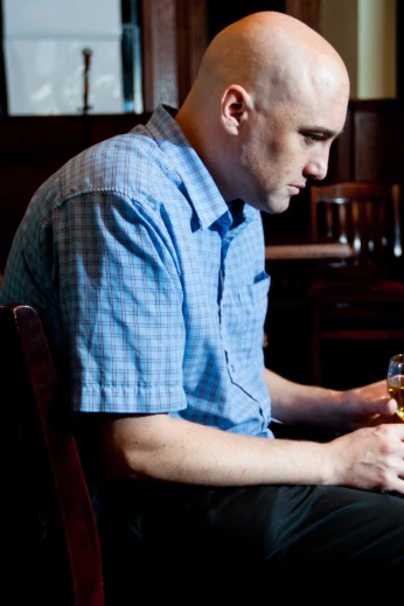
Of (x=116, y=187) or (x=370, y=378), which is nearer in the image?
(x=116, y=187)

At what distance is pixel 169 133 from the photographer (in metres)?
1.39

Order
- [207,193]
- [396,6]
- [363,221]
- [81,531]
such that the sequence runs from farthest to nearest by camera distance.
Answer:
[396,6] > [363,221] > [207,193] > [81,531]

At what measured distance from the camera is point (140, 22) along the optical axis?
20.0 ft

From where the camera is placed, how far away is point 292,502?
1.25m

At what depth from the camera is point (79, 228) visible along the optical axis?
121cm

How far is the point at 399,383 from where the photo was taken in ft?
4.86

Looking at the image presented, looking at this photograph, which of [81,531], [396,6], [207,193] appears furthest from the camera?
[396,6]

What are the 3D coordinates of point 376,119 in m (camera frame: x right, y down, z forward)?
(1.07, -1.12, 5.55)

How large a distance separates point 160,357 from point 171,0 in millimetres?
5299

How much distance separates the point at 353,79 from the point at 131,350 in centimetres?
464

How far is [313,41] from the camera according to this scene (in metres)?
1.33

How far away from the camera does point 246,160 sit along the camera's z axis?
138cm

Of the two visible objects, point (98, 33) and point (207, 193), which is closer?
point (207, 193)

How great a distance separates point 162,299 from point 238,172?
28 centimetres

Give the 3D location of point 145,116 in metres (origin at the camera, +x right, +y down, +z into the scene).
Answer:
(-0.36, -1.20, 5.89)

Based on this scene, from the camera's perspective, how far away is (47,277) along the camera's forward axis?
50.3 inches

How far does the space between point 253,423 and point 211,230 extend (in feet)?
1.02

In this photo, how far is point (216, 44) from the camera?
1.40 m

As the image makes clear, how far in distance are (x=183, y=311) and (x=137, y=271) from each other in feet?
0.41

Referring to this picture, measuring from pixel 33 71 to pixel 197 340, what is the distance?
5.14 metres

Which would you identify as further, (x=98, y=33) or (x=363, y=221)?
(x=98, y=33)

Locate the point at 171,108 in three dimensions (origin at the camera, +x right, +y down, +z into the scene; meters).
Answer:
(-0.05, -0.31, 1.45)
